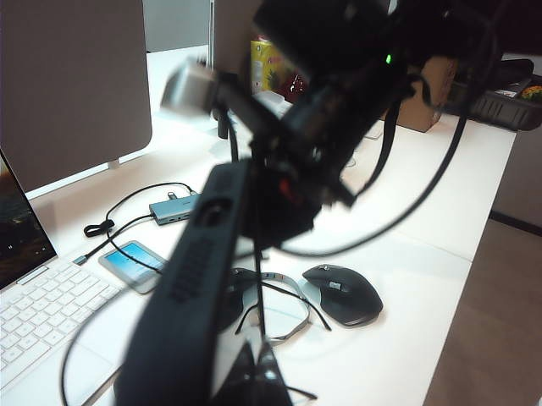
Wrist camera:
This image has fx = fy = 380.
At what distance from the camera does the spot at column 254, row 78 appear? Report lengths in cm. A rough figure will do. 103 cm
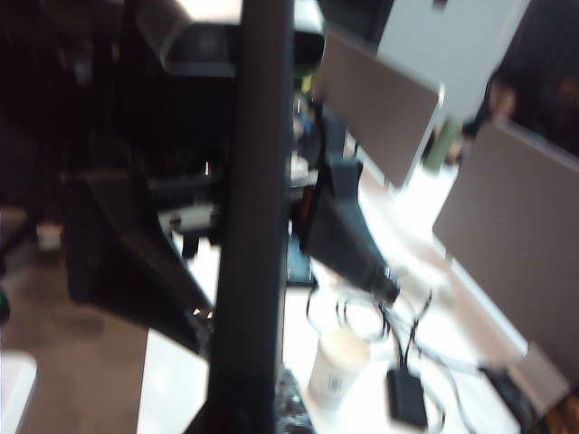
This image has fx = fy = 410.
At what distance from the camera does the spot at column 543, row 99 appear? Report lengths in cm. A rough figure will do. 175 cm
